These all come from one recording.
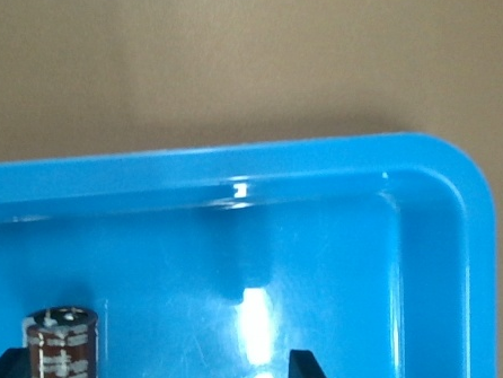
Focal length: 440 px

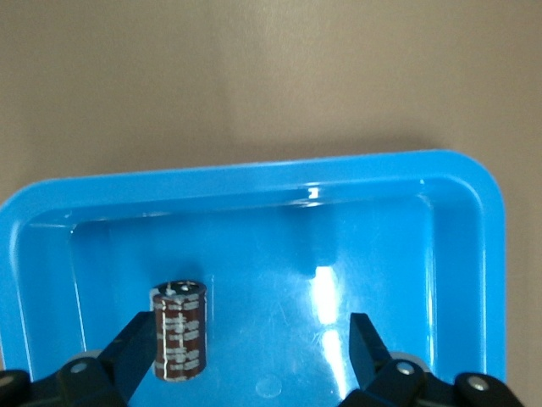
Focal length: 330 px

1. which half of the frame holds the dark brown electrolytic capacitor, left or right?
Left
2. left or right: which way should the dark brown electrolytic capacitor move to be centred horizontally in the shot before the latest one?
Right
